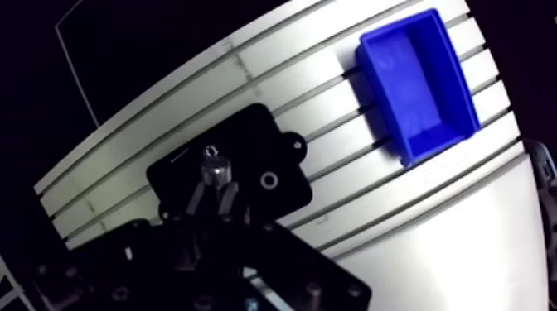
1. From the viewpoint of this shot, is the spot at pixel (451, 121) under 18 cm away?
no
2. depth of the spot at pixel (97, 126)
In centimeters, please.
roughly 148.3 cm
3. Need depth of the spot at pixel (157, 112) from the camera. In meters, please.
roughly 0.432 m
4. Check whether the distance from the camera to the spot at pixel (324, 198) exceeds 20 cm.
yes
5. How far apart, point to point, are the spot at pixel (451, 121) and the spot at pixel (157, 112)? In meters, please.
roughly 0.407 m
